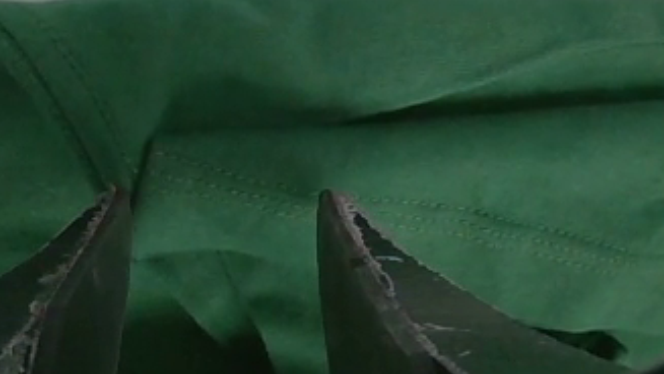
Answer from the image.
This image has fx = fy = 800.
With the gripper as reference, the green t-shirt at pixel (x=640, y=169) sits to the right.
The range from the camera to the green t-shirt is 0.17 m.
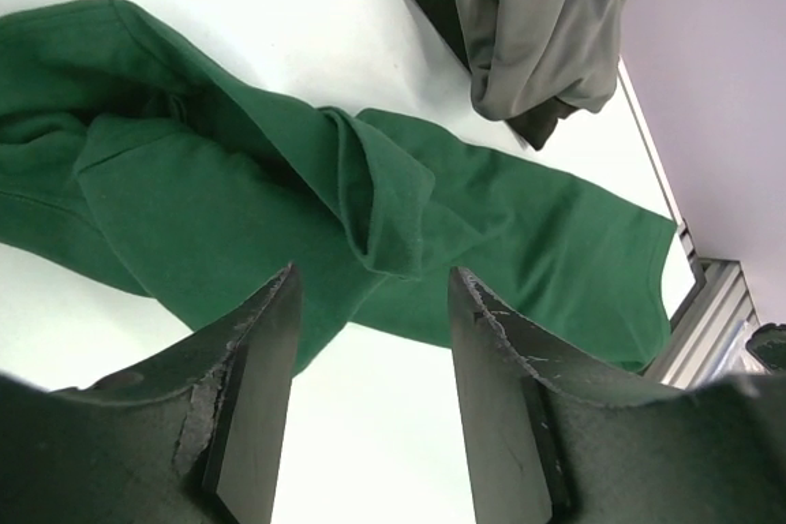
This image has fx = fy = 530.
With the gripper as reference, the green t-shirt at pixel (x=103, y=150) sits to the left.
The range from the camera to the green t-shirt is 0.22 m.
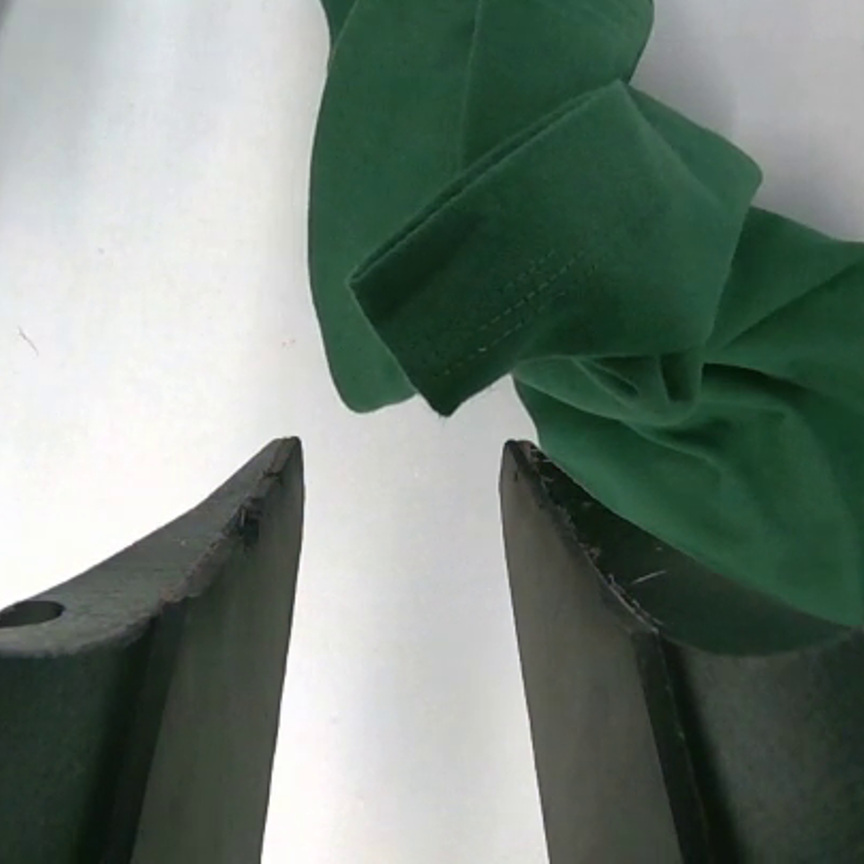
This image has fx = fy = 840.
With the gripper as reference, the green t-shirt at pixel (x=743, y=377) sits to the right.
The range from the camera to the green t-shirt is 0.24 m.
